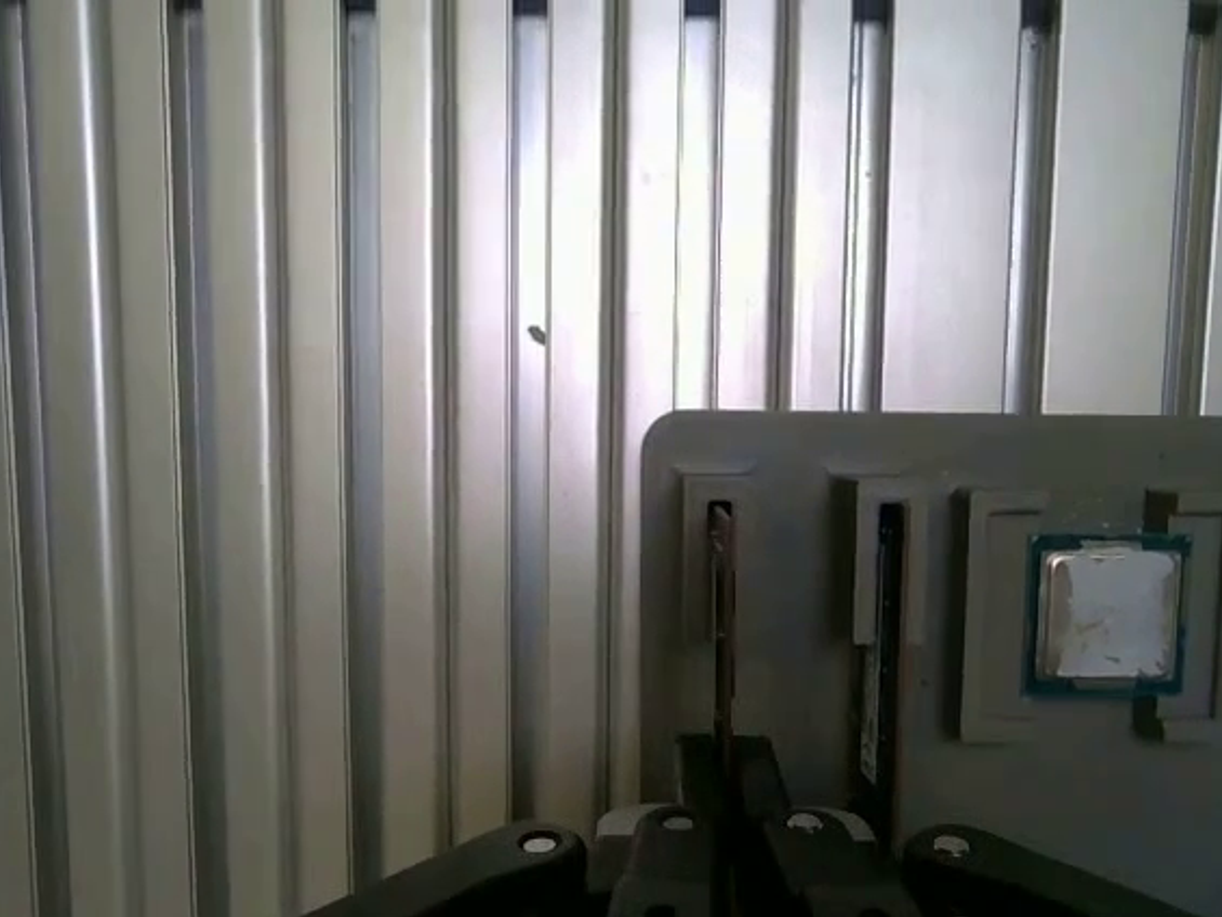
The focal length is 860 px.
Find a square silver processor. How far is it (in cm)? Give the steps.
Location: (1106, 593)
Edges: (1105, 682), (1111, 542)
Apparent size = sqrt((1111 - 1105)^2 + (682 - 542)^2) = 140 px
Actual size ≈ 3.2 cm
Distance = focal length * actual size / apparent size = 860 * 3.2 / 140 = 19.7 cm
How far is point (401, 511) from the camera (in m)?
0.206
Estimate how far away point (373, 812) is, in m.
0.213
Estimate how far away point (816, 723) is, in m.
0.203
